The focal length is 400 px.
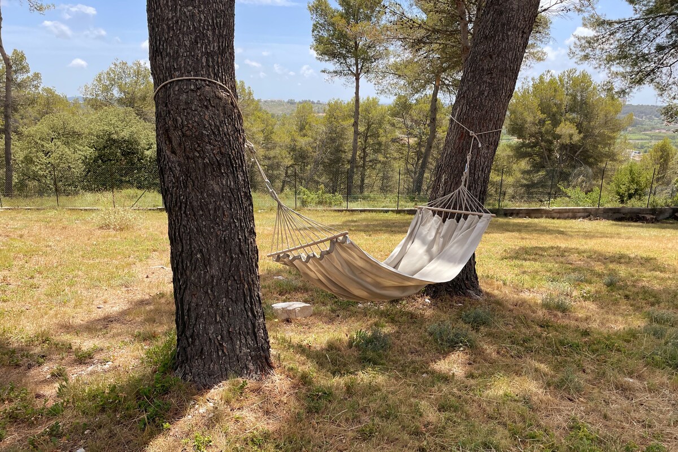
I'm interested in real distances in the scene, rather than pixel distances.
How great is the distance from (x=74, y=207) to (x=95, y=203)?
22.9 inches

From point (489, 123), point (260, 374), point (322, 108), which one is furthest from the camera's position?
point (322, 108)

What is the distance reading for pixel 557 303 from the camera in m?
3.21

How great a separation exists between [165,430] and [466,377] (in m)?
1.49

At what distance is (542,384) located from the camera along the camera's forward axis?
6.91 ft

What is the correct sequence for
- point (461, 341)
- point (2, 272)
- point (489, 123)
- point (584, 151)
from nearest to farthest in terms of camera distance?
point (461, 341) < point (489, 123) < point (2, 272) < point (584, 151)

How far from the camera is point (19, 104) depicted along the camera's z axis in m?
14.9

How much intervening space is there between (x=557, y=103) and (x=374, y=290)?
17476mm

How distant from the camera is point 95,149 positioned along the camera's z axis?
12.0m

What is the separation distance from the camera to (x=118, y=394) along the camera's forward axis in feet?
5.95

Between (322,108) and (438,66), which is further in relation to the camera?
(322,108)

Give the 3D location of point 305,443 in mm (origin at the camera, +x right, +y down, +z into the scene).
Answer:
(-133, 876, 1627)

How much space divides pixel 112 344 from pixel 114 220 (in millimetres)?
4608

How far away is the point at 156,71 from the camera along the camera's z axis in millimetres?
1789

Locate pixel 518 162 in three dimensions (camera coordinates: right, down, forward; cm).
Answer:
(843, -298, 1895)

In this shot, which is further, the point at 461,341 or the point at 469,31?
the point at 469,31

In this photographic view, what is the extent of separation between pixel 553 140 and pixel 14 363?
18.7m

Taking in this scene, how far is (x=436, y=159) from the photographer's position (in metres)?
22.3

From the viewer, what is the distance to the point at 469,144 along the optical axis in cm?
322

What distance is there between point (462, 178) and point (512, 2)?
4.38ft

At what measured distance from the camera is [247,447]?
1589 millimetres

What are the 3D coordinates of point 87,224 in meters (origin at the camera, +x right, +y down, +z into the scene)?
(-4.27, -0.03, 6.87)

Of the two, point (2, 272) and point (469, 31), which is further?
point (469, 31)
